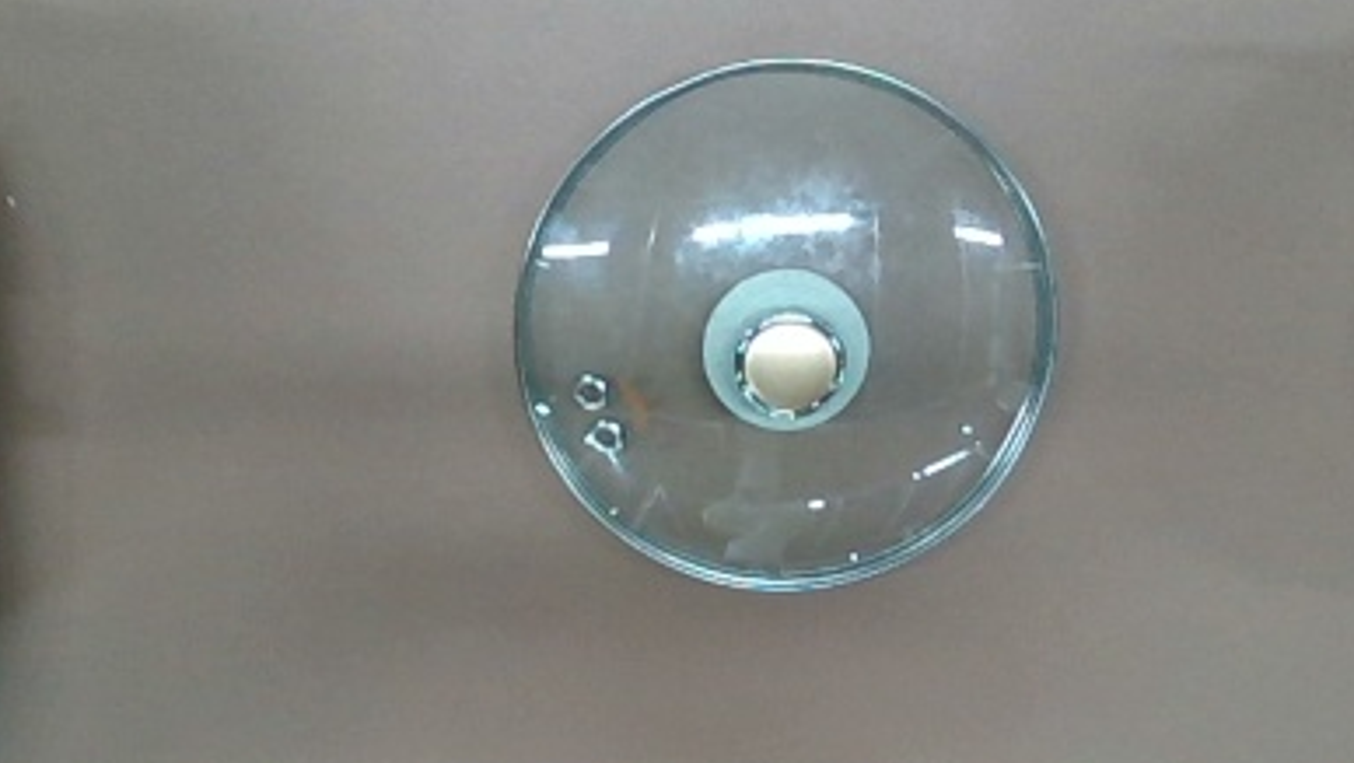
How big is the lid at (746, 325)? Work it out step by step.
Real span ≈ 23.5 cm
Opposite edges: (519, 325), (1054, 325)
Span in pixels = 1054 - 519 = 535 px
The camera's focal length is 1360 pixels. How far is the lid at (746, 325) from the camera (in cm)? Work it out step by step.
Distance from the camera = focal length · real span / span in pixels = 1360 · 23.5 / 535 = 59.7 cm
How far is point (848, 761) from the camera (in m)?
0.643
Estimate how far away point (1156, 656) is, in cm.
62.9
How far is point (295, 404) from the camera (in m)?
0.609
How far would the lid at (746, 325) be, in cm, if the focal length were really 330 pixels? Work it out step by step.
Distance from the camera = focal length · real span / span in pixels = 330 · 23.5 / 535 = 14.5 cm
